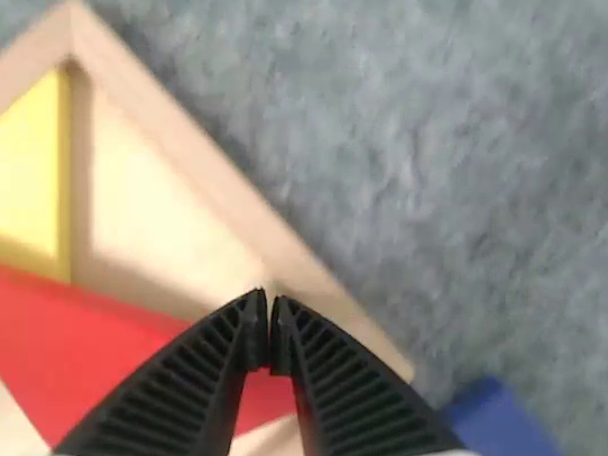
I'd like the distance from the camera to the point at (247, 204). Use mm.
126 mm.

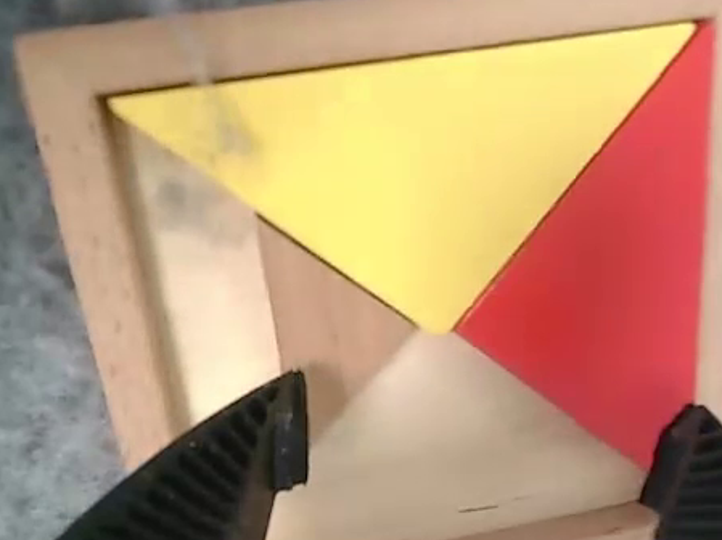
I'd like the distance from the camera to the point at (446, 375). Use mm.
144 mm.

